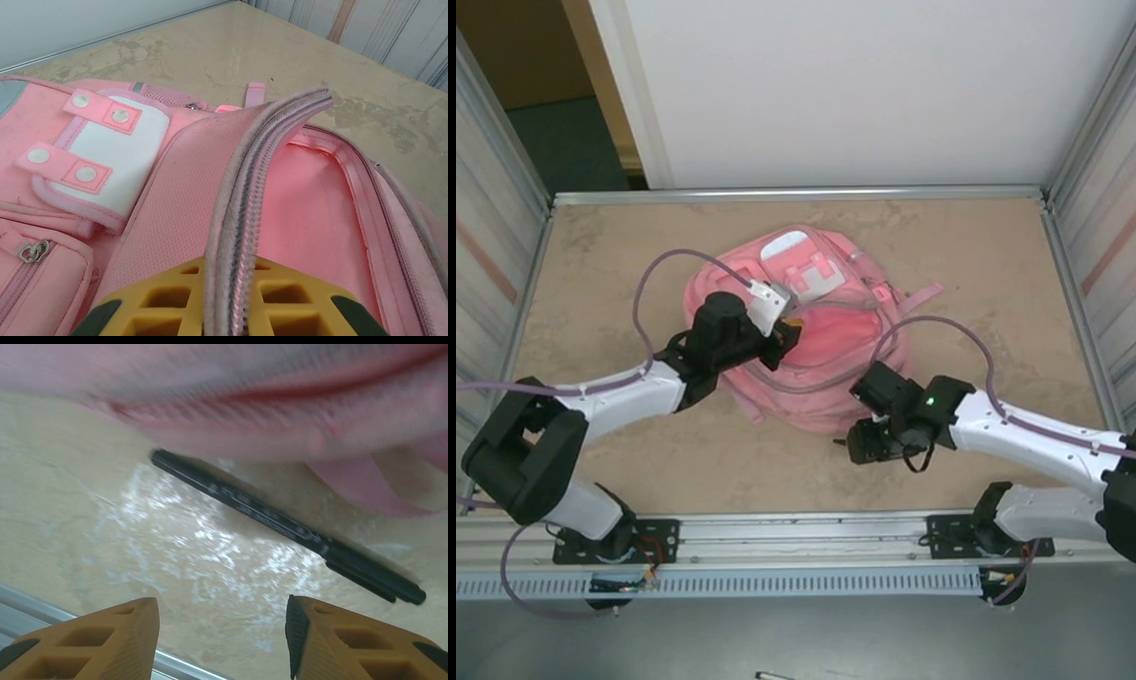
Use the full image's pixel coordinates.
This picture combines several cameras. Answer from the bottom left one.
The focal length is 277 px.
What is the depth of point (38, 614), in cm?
19.6
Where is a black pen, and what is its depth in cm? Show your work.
Location: (281, 523)
Opposite edges: (151, 451), (422, 603)
Apparent size = √((422 - 151)² + (603 - 451)²) = 311 px
Real size ≈ 14.4 cm
Distance from the camera = focal length · real size / apparent size = 277 · 14.4 / 311 = 12.8 cm
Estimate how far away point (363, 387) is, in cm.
6.4
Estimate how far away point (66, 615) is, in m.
0.189
